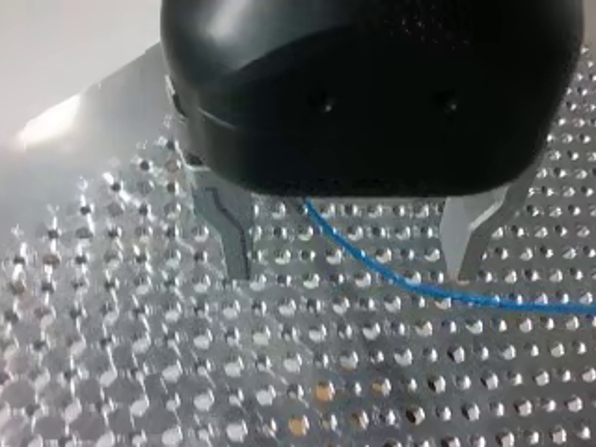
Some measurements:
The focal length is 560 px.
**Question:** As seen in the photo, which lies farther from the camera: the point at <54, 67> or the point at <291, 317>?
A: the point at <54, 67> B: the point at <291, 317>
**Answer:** A

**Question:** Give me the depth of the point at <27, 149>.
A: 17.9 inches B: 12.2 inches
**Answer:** B

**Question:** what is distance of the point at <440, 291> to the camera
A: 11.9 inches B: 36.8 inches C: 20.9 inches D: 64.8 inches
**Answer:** A

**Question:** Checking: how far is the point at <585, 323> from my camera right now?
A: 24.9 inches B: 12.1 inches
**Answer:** B

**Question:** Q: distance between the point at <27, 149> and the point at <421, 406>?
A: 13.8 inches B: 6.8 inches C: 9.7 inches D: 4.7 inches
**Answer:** C

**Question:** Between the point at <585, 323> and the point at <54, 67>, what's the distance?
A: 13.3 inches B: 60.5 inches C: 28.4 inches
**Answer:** A

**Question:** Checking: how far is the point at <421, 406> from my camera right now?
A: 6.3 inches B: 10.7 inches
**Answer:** B

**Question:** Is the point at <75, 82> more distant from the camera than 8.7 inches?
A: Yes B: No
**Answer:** A

